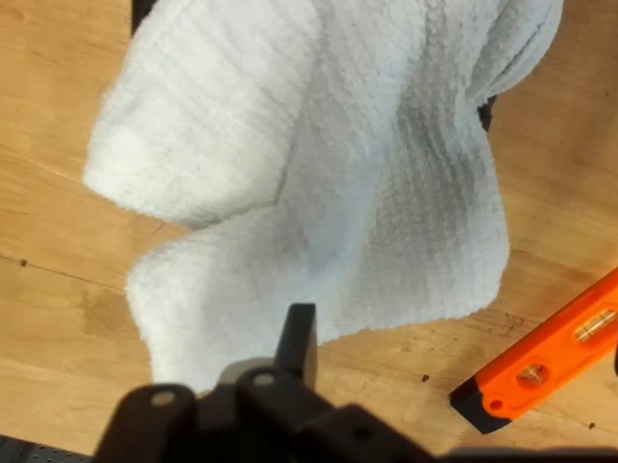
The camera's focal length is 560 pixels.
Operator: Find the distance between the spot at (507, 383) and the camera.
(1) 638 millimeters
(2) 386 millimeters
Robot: 2
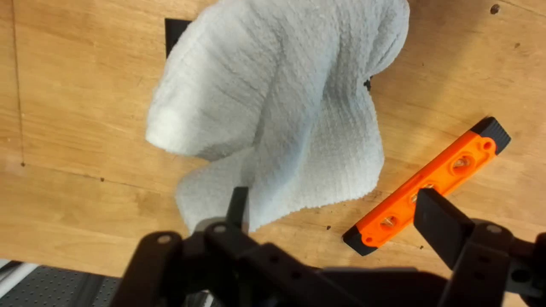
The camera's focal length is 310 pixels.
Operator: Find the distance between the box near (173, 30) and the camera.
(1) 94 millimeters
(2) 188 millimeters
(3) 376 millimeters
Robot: 2
